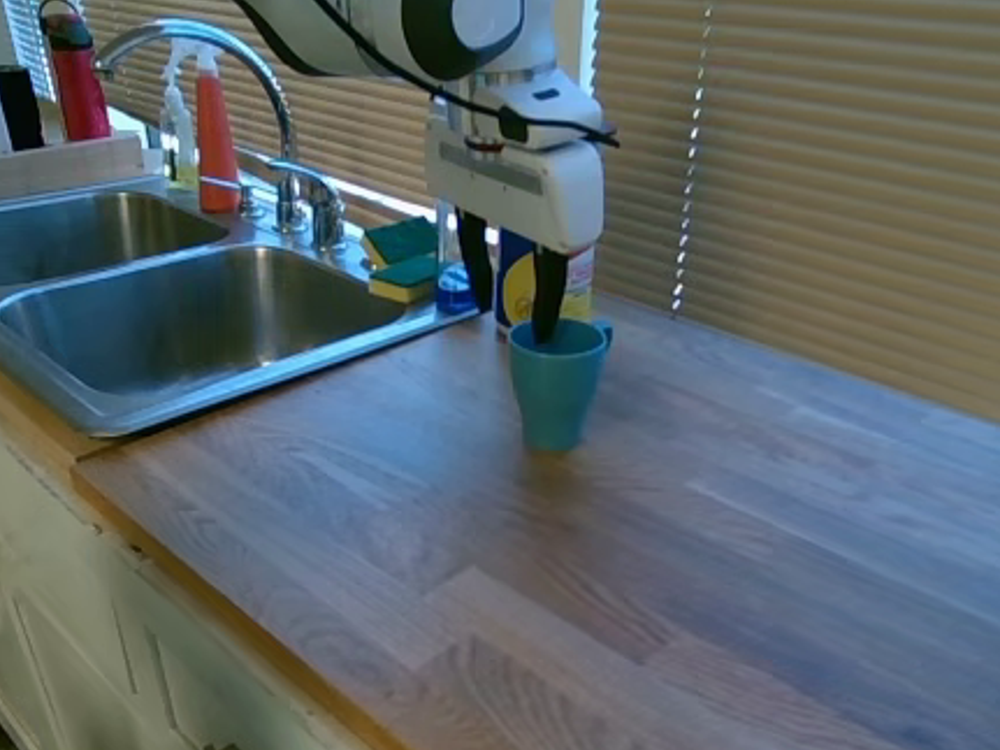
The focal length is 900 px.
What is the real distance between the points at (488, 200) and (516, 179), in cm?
4.4
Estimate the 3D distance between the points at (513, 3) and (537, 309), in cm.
23.6
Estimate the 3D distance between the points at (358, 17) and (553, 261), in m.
0.23
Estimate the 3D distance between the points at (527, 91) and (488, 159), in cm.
7.8
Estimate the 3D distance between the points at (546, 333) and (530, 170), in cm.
14.0
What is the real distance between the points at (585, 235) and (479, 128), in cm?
11.1
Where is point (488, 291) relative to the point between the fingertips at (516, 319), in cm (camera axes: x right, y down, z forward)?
-2.4, -2.8, 1.9
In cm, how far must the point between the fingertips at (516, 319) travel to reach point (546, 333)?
4.9
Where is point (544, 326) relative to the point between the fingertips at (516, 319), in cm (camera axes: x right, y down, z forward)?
2.1, 1.4, -4.6
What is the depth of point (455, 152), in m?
0.75
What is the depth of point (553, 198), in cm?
65.3
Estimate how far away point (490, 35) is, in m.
0.58
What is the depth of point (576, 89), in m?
0.65
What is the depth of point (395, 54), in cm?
56.9
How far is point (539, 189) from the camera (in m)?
0.67
